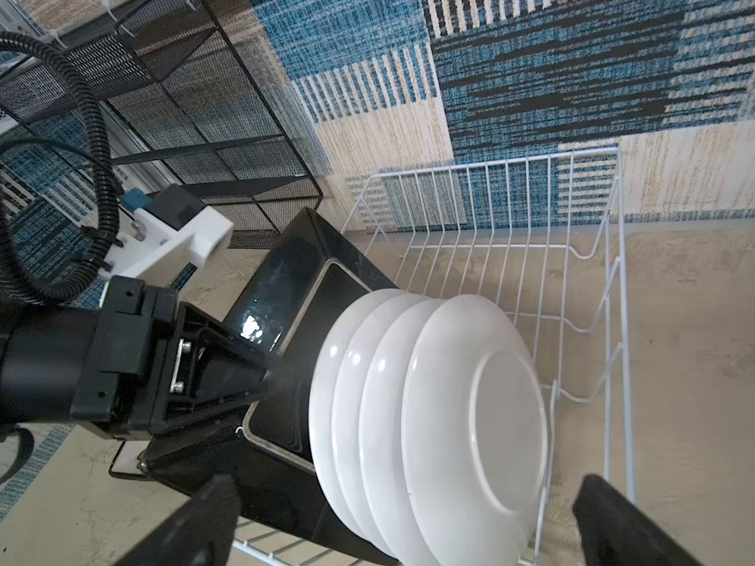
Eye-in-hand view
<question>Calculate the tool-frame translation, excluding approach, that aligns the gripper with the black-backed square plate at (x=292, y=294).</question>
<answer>8.3 cm to the left; 2.8 cm down</answer>
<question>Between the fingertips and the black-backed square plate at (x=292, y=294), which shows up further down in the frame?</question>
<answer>the fingertips</answer>
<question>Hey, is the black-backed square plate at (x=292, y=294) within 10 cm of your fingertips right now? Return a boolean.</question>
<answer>false</answer>
